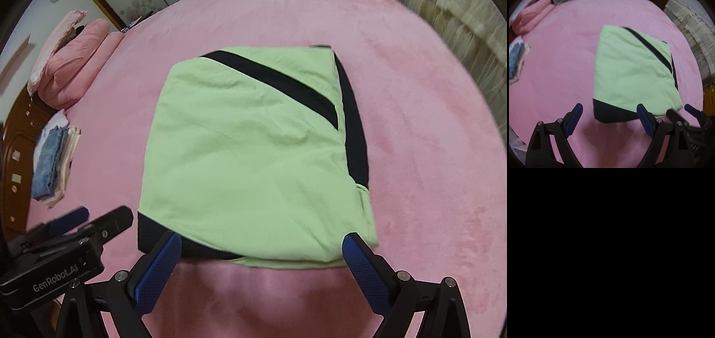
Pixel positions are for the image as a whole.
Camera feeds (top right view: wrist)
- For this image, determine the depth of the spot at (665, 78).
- 9.5 inches
